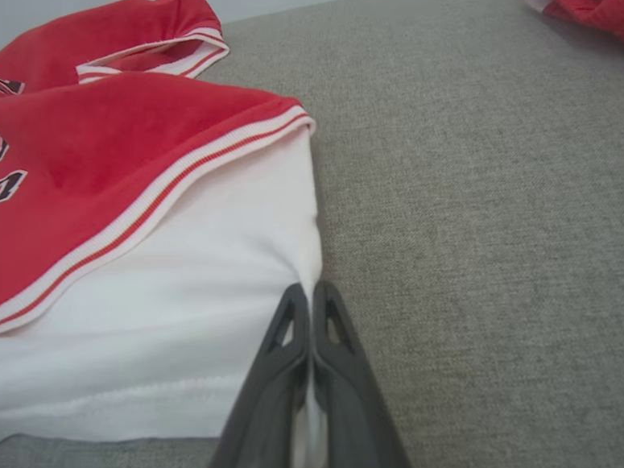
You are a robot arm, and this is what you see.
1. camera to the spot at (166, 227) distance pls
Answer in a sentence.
From where the picture was taken, the spot at (166, 227) is about 15.3 centimetres away.
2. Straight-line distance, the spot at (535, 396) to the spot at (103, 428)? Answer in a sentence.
The spot at (535, 396) and the spot at (103, 428) sit about 12.5 centimetres from each other.
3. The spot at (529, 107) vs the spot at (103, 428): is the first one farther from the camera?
yes
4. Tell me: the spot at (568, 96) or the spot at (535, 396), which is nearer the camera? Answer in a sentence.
Weighing the spot at (568, 96) against the spot at (535, 396) for camera distance, the nearer is the spot at (535, 396).
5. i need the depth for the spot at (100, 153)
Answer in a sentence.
The range from the camera to the spot at (100, 153) is 18.3 centimetres.
